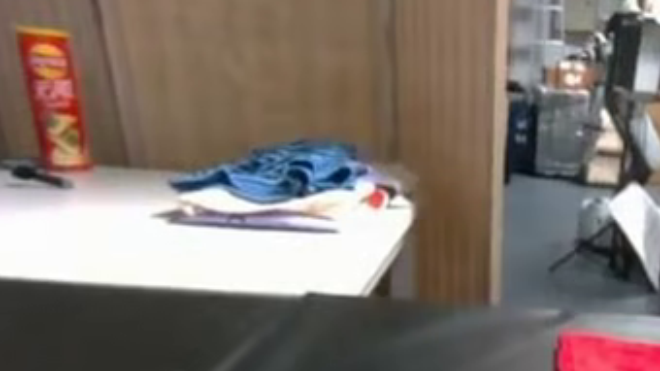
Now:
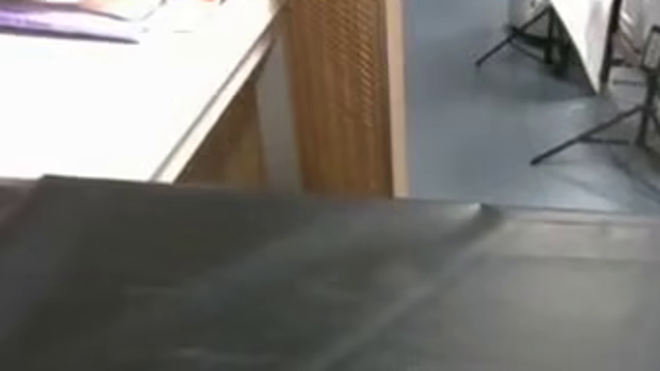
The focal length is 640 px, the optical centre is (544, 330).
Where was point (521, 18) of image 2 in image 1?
[588, 232]
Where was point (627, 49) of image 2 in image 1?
out of view
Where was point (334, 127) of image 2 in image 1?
[445, 300]
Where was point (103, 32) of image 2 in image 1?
[321, 226]
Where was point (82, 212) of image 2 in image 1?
[330, 310]
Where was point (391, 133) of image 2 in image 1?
[489, 300]
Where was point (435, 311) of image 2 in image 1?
[534, 356]
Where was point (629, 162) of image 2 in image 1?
out of view
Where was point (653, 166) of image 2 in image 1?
out of view
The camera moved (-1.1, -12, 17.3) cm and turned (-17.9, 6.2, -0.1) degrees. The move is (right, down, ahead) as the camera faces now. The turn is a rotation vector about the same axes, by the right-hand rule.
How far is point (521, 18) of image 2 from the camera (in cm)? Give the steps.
In image 1: (588, 232)
Lens distortion: small
Corrected for the turn = (588, 232) rotated by (17.9, -6.2, 0.1) degrees = (519, 10)
Disparity in y = 10 − 18 = -8 px, too small to triangulate
Depth by eye ≈ 332.7 cm
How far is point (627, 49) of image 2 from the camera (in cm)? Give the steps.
In image 1: out of view, so can't triangulate
Depth by eye ≈ 299.5 cm
